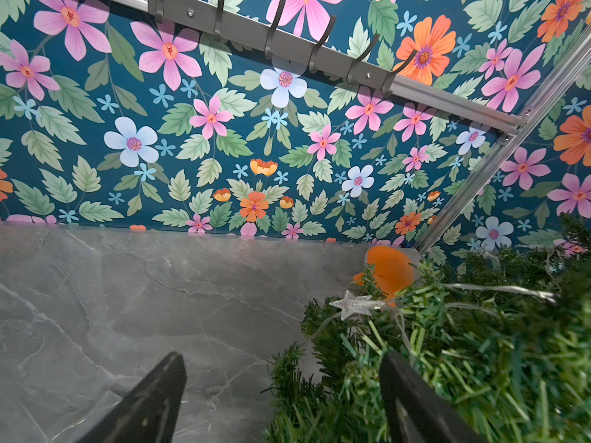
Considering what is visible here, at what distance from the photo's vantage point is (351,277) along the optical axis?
0.640 meters

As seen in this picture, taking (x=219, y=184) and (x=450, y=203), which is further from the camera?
(x=450, y=203)

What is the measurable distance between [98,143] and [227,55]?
274 millimetres

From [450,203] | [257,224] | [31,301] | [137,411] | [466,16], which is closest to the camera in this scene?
[137,411]

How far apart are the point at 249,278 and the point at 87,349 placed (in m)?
0.278

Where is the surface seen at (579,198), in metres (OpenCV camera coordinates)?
(0.596, -0.045, 0.542)

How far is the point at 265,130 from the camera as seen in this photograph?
49.3 cm

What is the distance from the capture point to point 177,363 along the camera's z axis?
3.17 inches

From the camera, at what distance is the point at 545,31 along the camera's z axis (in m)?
0.502

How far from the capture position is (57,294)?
1.258 feet

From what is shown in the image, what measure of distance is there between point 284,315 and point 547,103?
73.4 centimetres

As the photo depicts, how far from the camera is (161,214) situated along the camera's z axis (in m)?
0.546

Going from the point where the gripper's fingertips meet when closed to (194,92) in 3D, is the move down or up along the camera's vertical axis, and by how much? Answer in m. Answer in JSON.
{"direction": "up", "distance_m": 0.259}

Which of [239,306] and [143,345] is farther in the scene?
[239,306]

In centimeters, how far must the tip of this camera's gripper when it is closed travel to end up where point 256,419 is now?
34.1

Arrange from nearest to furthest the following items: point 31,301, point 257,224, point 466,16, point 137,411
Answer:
point 137,411, point 31,301, point 466,16, point 257,224

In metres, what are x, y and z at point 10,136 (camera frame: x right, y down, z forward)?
(-0.472, -0.133, 0.392)

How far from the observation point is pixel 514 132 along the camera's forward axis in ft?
2.036

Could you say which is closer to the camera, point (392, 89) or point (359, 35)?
point (359, 35)

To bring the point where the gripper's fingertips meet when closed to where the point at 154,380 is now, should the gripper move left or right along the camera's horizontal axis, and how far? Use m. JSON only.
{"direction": "left", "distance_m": 0.038}

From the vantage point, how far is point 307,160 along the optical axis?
55.4 cm

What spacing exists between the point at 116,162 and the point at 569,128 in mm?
943

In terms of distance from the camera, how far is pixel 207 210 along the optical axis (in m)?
0.570

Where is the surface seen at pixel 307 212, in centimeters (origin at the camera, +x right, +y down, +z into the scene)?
(3.0, -2.1, 64.9)

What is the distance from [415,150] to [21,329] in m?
0.796

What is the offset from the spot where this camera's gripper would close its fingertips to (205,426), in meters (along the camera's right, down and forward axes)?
(-0.118, 0.209, 0.235)

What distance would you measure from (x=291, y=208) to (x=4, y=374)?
1.742ft
